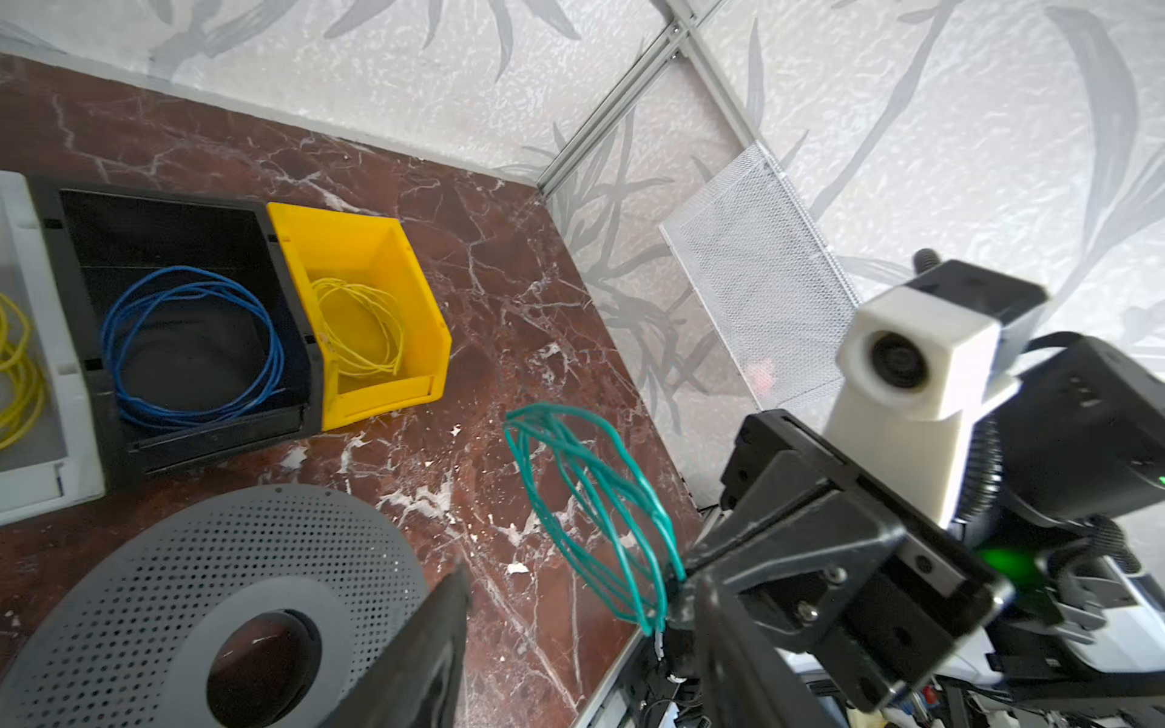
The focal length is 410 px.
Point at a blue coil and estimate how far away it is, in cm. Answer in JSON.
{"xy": [131, 309], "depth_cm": 30.4}
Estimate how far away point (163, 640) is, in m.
0.217
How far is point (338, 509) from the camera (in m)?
0.296
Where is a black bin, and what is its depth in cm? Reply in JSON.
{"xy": [119, 233], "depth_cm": 29.5}
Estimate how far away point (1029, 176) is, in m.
0.513
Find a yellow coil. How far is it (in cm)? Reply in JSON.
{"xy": [378, 301], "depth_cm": 44.5}
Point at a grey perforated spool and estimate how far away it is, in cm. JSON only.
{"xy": [269, 547], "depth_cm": 26.0}
